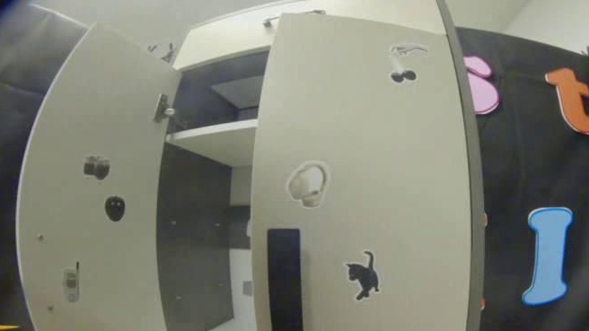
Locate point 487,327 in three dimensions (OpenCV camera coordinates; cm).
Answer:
(47.3, 45.3, 48.4)

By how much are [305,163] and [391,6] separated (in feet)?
1.242

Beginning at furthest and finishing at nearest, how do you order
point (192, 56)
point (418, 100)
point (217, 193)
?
1. point (217, 193)
2. point (192, 56)
3. point (418, 100)

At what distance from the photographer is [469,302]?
256mm

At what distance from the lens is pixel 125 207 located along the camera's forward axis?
0.395 metres

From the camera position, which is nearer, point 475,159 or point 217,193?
point 475,159

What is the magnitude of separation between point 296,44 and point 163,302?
0.524 meters

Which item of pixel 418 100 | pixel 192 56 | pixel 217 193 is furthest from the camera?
pixel 217 193

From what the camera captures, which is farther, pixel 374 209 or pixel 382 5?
pixel 382 5

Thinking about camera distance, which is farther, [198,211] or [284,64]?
[198,211]

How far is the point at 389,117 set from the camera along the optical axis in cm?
33.7

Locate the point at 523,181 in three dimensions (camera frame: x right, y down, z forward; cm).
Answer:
(56.5, 1.8, 55.5)

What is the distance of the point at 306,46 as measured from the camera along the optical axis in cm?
37.5

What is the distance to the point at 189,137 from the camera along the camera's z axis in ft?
1.666

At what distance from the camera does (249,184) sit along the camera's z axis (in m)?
0.733

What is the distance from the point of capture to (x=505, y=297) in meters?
0.493

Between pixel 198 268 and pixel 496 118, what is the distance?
0.841 m

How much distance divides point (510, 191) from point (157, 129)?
79.2cm

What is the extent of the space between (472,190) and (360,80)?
0.214 metres

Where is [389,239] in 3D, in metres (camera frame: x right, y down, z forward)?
(0.105, 0.093, 0.297)

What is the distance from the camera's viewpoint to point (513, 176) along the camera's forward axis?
56.7cm

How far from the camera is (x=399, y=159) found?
32.2 cm

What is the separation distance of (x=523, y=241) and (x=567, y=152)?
1.082 ft
